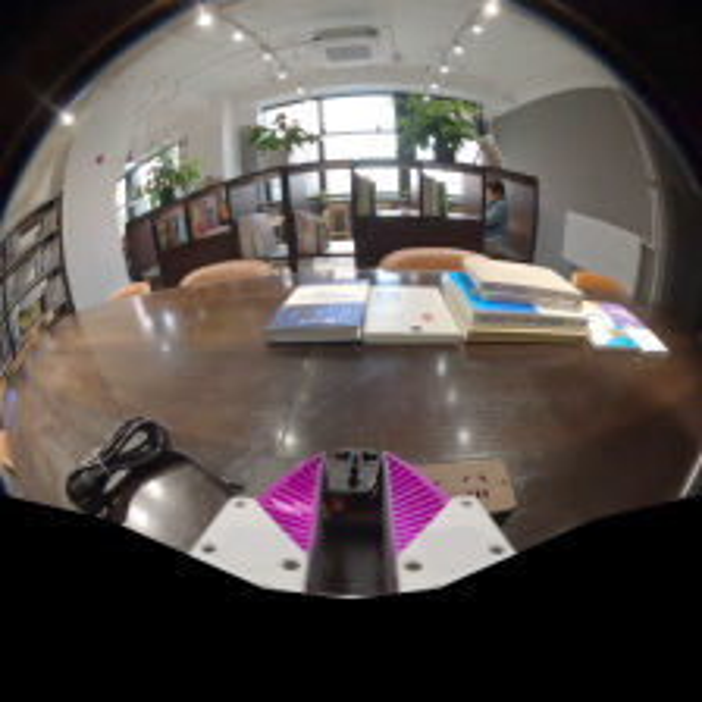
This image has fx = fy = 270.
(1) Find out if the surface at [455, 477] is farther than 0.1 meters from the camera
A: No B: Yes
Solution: B: Yes
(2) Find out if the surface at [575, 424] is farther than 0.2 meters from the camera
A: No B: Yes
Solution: B: Yes
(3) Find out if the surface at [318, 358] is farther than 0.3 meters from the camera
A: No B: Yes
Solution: B: Yes
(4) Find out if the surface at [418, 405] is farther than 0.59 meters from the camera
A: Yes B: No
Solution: B: No
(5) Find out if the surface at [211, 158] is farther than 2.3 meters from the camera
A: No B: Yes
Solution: B: Yes
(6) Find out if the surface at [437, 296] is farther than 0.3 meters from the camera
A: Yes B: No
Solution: A: Yes
